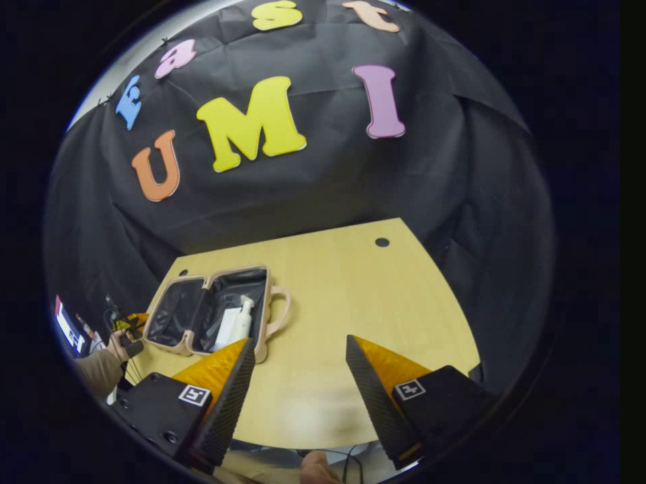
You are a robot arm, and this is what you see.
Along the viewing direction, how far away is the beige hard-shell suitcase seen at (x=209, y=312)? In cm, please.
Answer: The camera is 55.9 cm from the beige hard-shell suitcase seen at (x=209, y=312).
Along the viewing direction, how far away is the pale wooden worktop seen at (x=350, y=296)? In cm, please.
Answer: The camera is 61.5 cm from the pale wooden worktop seen at (x=350, y=296).
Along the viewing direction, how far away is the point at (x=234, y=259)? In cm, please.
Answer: The camera is 84.2 cm from the point at (x=234, y=259).
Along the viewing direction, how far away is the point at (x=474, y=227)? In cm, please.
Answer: The camera is 92.6 cm from the point at (x=474, y=227).
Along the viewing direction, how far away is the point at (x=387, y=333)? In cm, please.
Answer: The camera is 49.7 cm from the point at (x=387, y=333).
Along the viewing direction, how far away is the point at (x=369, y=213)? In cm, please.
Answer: The camera is 89.0 cm from the point at (x=369, y=213).
